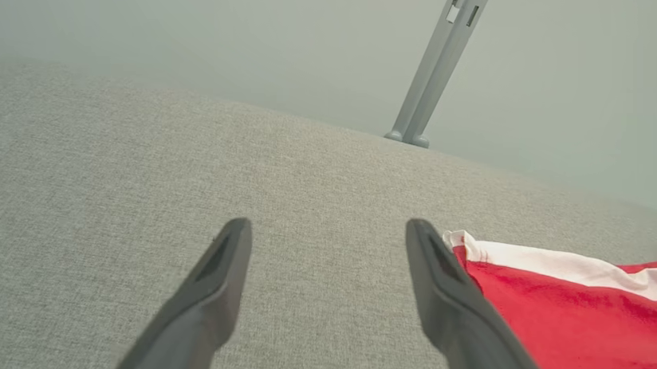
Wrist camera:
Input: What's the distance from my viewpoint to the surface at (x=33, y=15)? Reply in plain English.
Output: Roughly 60.1 cm from the viewpoint.
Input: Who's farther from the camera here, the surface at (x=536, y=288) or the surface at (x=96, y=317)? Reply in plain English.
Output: My answer is the surface at (x=536, y=288).
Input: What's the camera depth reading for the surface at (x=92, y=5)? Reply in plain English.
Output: 60.5 cm, roughly.
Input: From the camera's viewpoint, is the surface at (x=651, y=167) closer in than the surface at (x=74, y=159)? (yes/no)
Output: no
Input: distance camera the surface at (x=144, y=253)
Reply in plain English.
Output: I'd estimate 21.0 cm.
